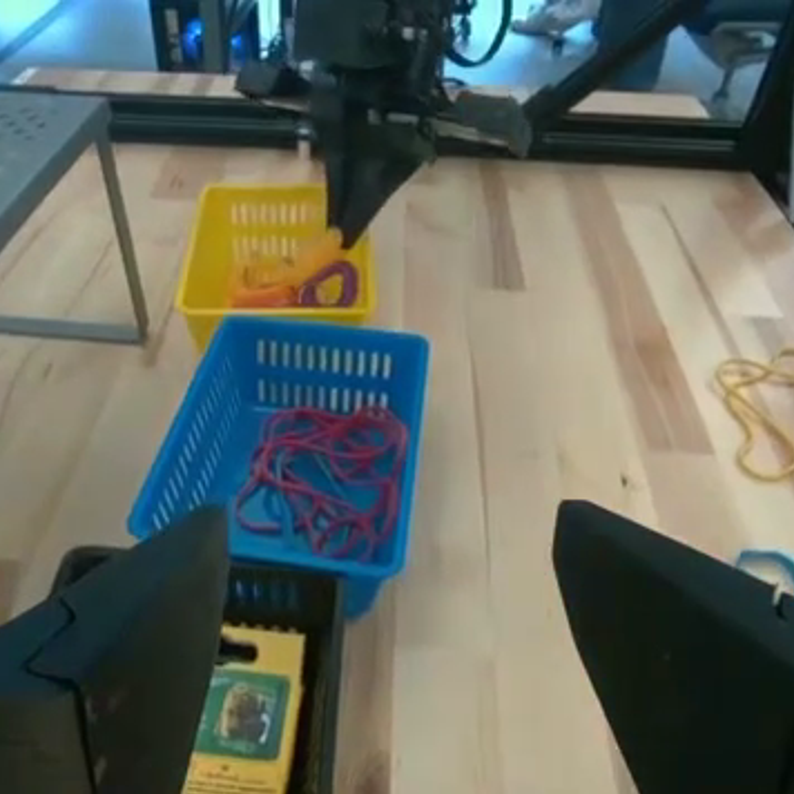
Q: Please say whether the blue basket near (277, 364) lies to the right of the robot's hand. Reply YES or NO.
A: NO
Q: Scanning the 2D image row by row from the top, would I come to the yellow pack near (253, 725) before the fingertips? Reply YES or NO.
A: NO.
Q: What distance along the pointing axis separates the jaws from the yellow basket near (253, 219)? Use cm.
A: About 43.4 centimetres.
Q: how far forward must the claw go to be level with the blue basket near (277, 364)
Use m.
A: Looks like 0.294 metres.
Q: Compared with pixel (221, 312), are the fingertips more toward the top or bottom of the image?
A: The fingertips are nearer the bottom of the image than pixel (221, 312).
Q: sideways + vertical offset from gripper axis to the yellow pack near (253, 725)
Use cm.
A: The gripper should go 4.2 centimetres left and 15.4 centimetres down.
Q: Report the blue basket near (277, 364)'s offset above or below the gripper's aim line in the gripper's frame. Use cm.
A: Shift 6.0 centimetres down.
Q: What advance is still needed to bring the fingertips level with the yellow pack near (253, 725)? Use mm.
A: Around 122 millimetres to go.
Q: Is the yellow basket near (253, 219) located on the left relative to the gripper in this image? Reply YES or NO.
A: YES
